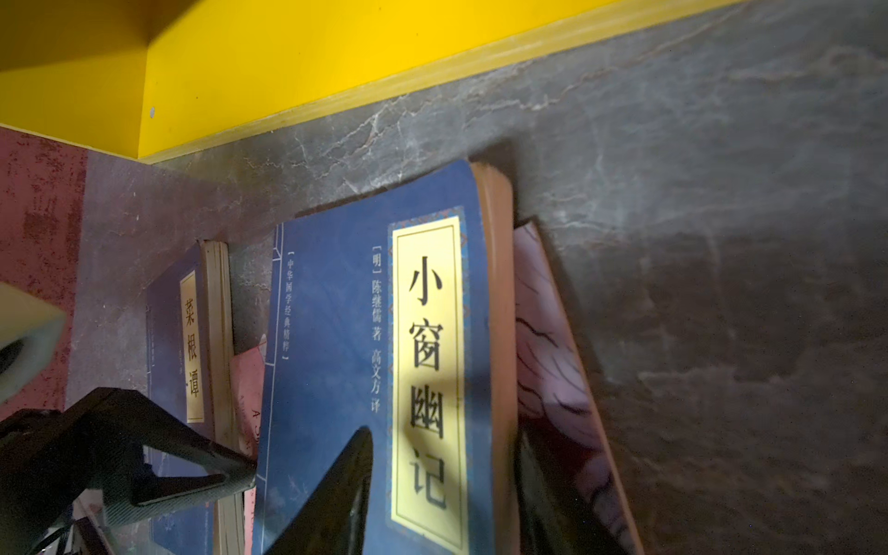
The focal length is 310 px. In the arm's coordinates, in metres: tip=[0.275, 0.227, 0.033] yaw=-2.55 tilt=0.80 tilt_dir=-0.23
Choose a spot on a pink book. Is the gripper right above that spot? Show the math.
Pink book: at (548, 346)
Where the gripper would land: (435, 447)
Error right in the picture ≈ 0.031 m
Error up in the picture ≈ 0.028 m
Picture right, in the arm's axes = (cos(yaw), sin(yaw)) = (cos(-2.55), sin(-2.55)) = (-0.830, -0.558)
Picture up, in the arm's axes = (-sin(yaw), cos(yaw)) = (0.558, -0.830)
Move = error right · picture right + error up · picture up = 0.031 · (-0.830, -0.558) + 0.028 · (0.558, -0.830) = (-0.010, -0.041) m
New position = tip + move = (0.275, 0.227) + (-0.010, -0.041) = (0.265, 0.186) m
Distance to move = √((-0.010)² + (-0.041)²) = 0.042 m
Lined up (within 0.02 m)? 0.042 ≥ 0.02, so no
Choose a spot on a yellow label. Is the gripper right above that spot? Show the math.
Yellow label: at (428, 370)
Where the gripper would land: (435, 447)
Error right in the picture ≈ -0.002 m
Error up in the picture ≈ 0.021 m
Picture right, in the arm's axes = (cos(yaw), sin(yaw)) = (cos(-2.55), sin(-2.55)) = (-0.830, -0.558)
Picture up, in the arm's axes = (-sin(yaw), cos(yaw)) = (0.558, -0.830)
Move = error right · picture right + error up · picture up = -0.002 · (-0.830, -0.558) + 0.021 · (0.558, -0.830) = (0.013, -0.016) m
New position = tip + move = (0.275, 0.227) + (0.013, -0.016) = (0.288, 0.211) m
Distance to move = √(0.013² + (-0.016)²) = 0.021 m
Lined up (within 0.02 m)? 0.021 ≥ 0.02, so no
